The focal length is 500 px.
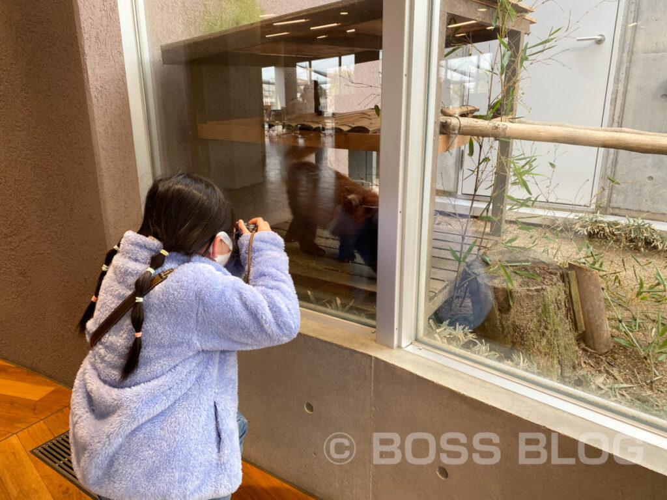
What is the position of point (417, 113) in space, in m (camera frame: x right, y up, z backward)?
(0.21, 0.33, -1.22)

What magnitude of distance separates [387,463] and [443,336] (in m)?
0.38

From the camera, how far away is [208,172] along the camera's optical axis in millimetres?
1848

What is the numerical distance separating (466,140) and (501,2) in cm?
31

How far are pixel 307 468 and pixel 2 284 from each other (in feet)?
5.55

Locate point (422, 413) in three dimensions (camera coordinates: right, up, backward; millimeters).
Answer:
(226, -416, -1273)

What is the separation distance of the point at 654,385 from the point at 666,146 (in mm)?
486

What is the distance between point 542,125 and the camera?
1.07 m

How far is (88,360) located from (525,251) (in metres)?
0.98

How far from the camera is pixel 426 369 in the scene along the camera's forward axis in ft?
4.17

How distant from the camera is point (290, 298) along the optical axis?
3.22 feet

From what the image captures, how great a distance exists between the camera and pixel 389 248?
1.30m

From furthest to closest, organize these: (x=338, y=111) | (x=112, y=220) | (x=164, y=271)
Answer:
(x=112, y=220)
(x=338, y=111)
(x=164, y=271)

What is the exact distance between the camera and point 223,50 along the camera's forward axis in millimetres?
1676

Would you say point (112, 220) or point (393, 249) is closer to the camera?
point (393, 249)

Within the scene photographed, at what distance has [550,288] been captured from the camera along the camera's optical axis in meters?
1.16

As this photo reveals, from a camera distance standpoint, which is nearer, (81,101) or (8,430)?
(81,101)

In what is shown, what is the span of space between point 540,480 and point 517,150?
0.73 meters

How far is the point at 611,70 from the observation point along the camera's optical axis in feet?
3.11

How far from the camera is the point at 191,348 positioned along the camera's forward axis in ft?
3.01

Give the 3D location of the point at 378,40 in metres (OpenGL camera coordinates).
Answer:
(0.11, 0.51, -1.22)

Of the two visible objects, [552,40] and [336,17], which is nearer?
[552,40]

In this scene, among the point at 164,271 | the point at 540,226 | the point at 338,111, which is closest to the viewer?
the point at 164,271
